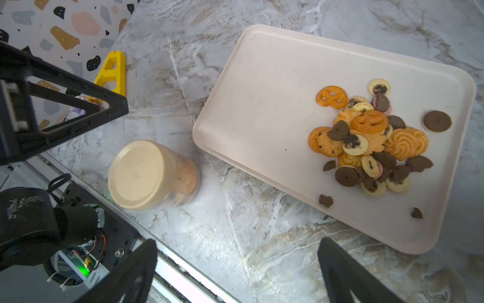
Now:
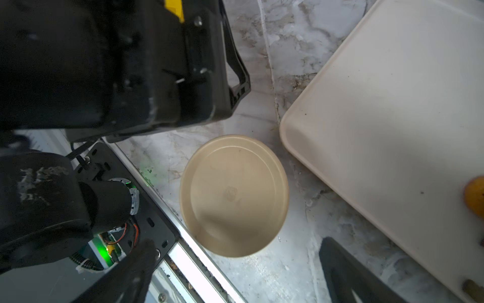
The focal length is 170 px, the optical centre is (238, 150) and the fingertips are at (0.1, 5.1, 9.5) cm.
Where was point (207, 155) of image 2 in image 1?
[120, 158]
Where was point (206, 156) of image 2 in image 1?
[120, 159]
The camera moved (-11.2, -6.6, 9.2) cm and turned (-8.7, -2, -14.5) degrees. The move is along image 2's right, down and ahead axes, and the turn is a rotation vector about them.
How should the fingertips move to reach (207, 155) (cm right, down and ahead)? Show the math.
Same point in image 1: (120, 158)
Lens distortion: small
With the camera's turn undone = (120, 158) rotated by (8.7, 2, 14.5) degrees = (132, 104)
Shift in x = 132 - 207 = -75 px
Pixels from centre = 132 - 238 = -106 px
Depth = (focal length × move right - pixels from centre × move ahead) / shift = (170 × (-11.2) - (-106) × 9.2) / (-75) = (-1904 - (-975.2)) / (-75) = -928.8 / (-75) = 12.4 cm
Right of the camera = (x - centre x) × depth / focal length = (207 - 238) × 12.4 / 170 = -2.3 cm
Down from the camera = (y - centre y) × depth / focal length = (155 - 150) × 12.4 / 170 = 0.4 cm
Offset = (right, down, depth) - fingertips = (-2.3, 0.4, 12.4) - (0.1, 5.1, 9.5) = (-2.4, -4.7, 2.9) cm
Between the fingers? no
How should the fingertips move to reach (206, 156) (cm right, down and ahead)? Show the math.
Same point in image 1: (120, 159)
Lens distortion: small
With the camera's turn undone = (120, 159) rotated by (8.7, 2, 14.5) degrees = (131, 104)
Shift in x = 131 - 206 = -75 px
Pixels from centre = 131 - 238 = -107 px
Depth = (focal length × move right - pixels from centre × move ahead) / shift = (170 × (-11.2) - (-107) × 9.2) / (-75) = (-1904 - (-984.4)) / (-75) = -919.6 / (-75) = 12.3 cm
Right of the camera = (x - centre x) × depth / focal length = (206 - 238) × 12.3 / 170 = -2.3 cm
Down from the camera = (y - centre y) × depth / focal length = (156 - 150) × 12.3 / 170 = 0.4 cm
Offset = (right, down, depth) - fingertips = (-2.3, 0.4, 12.3) - (0.1, 5.1, 9.5) = (-2.4, -4.7, 2.8) cm
Between the fingers? no
